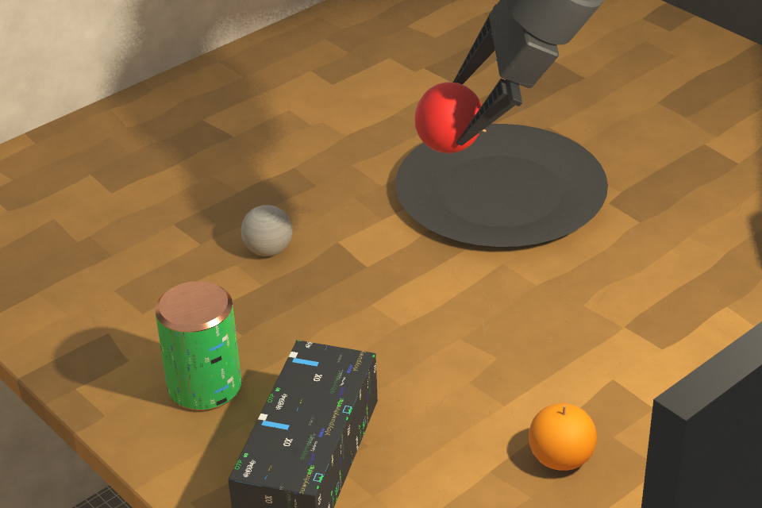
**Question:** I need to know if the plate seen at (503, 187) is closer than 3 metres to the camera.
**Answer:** Yep

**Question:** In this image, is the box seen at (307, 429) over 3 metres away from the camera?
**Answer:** Nope

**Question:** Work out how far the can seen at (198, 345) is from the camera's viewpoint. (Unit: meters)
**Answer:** About 1.43 metres

